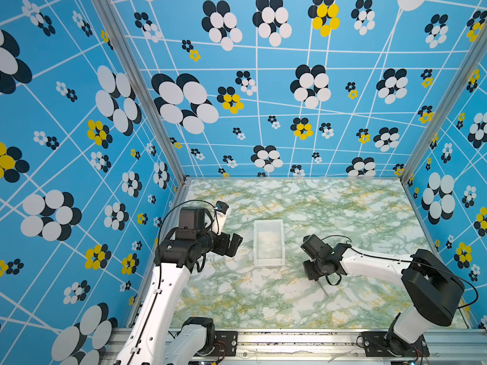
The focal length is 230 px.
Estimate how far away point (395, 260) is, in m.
0.516
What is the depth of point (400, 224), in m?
1.042
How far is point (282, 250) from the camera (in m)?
0.887
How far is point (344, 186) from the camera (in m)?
1.196
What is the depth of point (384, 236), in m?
1.004
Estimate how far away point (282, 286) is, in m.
0.873
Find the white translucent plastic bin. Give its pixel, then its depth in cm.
(269, 244), 98.2 cm
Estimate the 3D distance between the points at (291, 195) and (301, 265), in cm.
37.0
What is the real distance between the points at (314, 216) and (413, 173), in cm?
57.6
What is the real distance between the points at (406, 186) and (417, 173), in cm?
10.3
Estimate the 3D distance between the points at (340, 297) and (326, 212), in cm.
38.8
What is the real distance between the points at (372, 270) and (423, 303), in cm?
12.0
